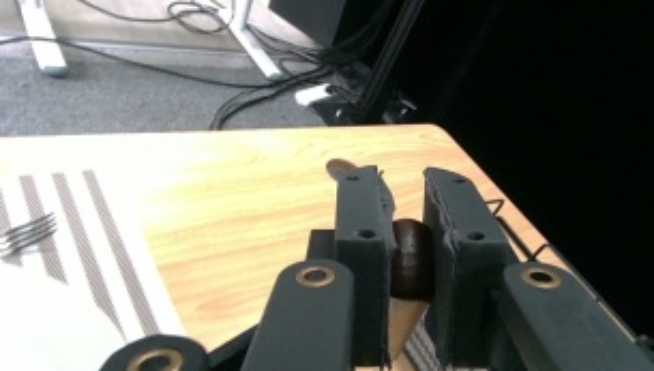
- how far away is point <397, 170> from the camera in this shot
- 619 millimeters.
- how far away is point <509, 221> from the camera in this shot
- 617 millimeters.
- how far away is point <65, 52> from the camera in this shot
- 1614 millimeters.
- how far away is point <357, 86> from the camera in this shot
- 2078 millimeters.
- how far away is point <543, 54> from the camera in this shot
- 1332 millimeters.
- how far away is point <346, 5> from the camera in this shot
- 1841 millimeters.
